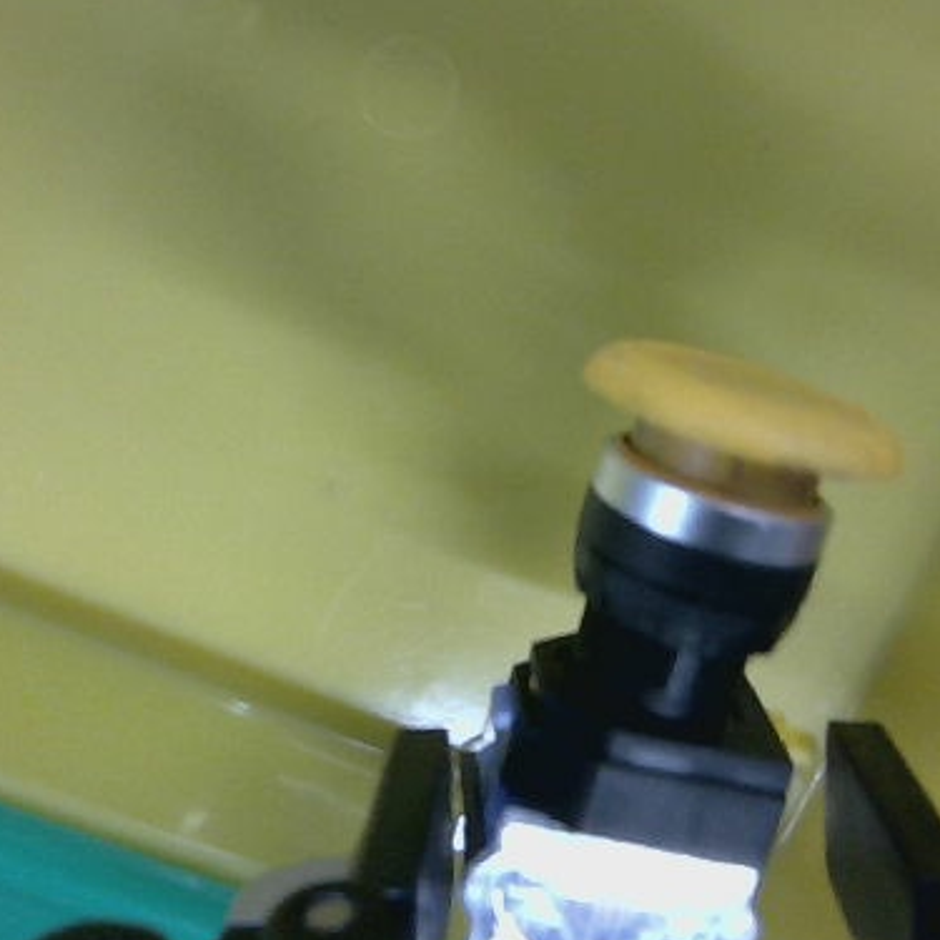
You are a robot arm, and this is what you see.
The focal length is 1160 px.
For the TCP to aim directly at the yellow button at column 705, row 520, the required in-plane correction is 7 millimeters right and 42 millimeters up.
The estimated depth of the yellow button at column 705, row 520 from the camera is 143 millimeters.
